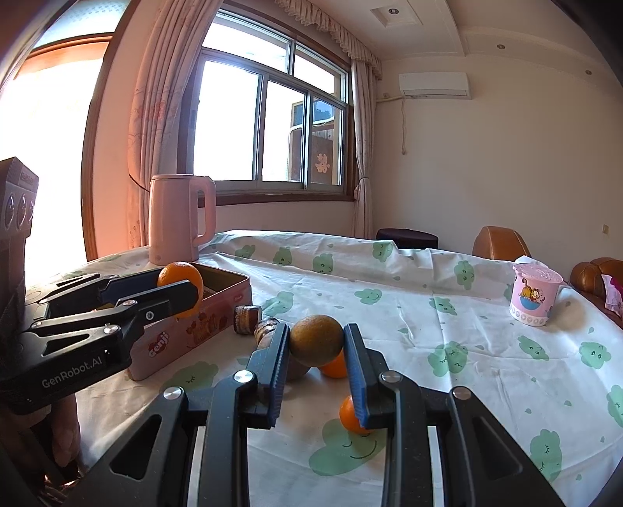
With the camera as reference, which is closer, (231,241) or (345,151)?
(231,241)

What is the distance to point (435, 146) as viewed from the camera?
200.5 cm

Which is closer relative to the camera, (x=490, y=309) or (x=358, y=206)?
(x=490, y=309)

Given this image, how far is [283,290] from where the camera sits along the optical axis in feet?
1.255

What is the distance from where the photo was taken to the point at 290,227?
1802 millimetres

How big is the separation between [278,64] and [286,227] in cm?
138.7

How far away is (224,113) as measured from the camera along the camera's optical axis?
4.031 feet

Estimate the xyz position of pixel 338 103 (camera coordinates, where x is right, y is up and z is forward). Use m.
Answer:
(0.248, 1.656, 1.986)

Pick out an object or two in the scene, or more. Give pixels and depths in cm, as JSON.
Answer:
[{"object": "brownish-green round fruit", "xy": [316, 340], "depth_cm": 10.5}]

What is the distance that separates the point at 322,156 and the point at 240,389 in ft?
7.665

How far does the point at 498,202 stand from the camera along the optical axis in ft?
5.705

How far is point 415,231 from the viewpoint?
7.157 feet

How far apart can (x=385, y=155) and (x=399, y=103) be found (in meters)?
0.676

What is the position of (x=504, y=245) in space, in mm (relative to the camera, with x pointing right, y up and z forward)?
(1048, 128, 1011)

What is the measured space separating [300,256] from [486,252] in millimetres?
1217

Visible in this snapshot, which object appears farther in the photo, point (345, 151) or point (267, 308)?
point (345, 151)

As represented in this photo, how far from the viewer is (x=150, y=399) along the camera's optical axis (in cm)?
14.6

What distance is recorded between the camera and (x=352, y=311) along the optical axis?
12.79 inches
